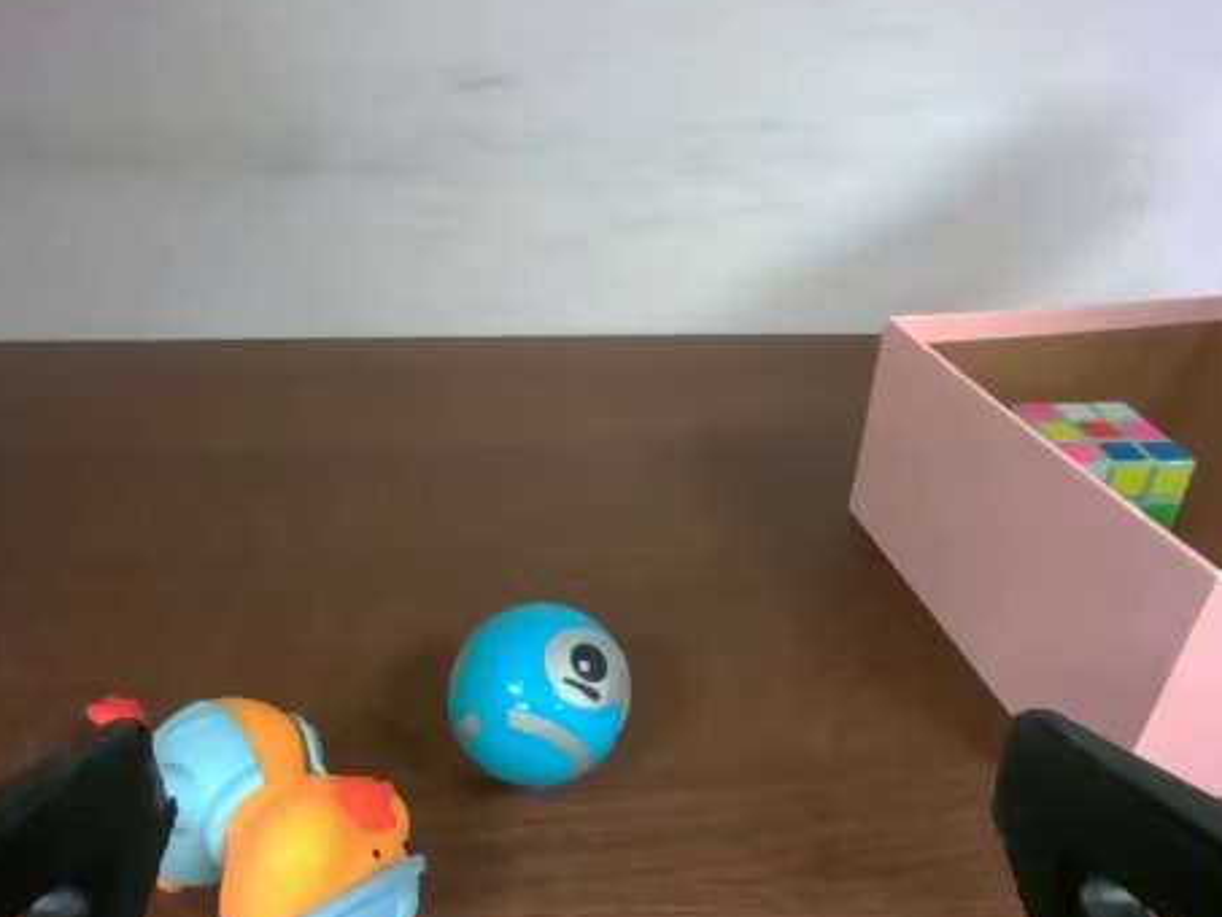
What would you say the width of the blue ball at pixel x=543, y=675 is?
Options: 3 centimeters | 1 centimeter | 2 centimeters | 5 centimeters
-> 5 centimeters
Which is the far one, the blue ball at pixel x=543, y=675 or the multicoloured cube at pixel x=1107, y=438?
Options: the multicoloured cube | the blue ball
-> the multicoloured cube
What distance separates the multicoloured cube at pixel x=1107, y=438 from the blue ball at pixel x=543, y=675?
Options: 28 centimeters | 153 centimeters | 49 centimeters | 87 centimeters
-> 28 centimeters
